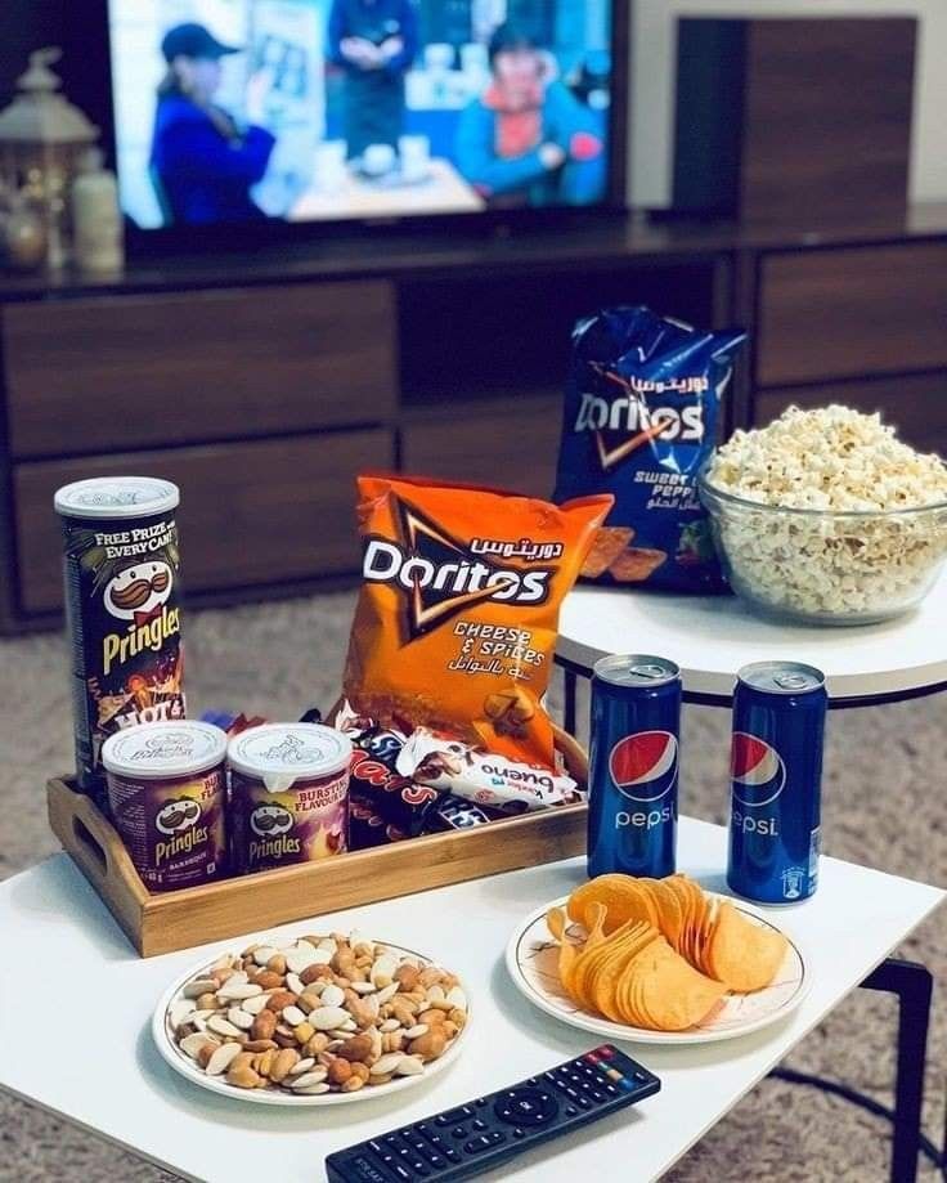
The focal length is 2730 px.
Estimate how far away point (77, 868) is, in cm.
194.5
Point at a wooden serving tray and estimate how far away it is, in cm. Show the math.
Position in the image: (301, 881)
Edges: (97, 888), (583, 846)
Apparent size = √((583 - 97)² + (888 - 846)²) = 488 px
Physical size ≈ 33.6 cm
Depth = focal length × physical size / apparent size = 2730 × 33.6 / 488 = 188.0 cm
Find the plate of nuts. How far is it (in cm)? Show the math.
Position in the image: (312, 1020)
Edges: (152, 1027), (468, 1012)
Apparent size = √((468 - 152)² + (1027 - 1012)²) = 316 px
Physical size ≈ 19.7 cm
Depth = focal length × physical size / apparent size = 2730 × 19.7 / 316 = 170.2 cm
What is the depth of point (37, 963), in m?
1.813
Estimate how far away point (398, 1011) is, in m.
1.707
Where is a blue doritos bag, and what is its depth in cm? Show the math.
Position in the image: (646, 444)
Edges: (641, 308), (651, 586)
Apparent size = √((651 - 641)² + (586 - 308)²) = 278 px
Physical size ≈ 23.3 cm
Depth = focal length × physical size / apparent size = 2730 × 23.3 / 278 = 228.8 cm
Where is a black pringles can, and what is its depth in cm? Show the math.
Position in the image: (120, 608)
Edges: (99, 788), (122, 476)
Apparent size = √((122 - 99)² + (788 - 476)²) = 313 px
Physical size ≈ 21.5 cm
Depth = focal length × physical size / apparent size = 2730 × 21.5 / 313 = 187.5 cm
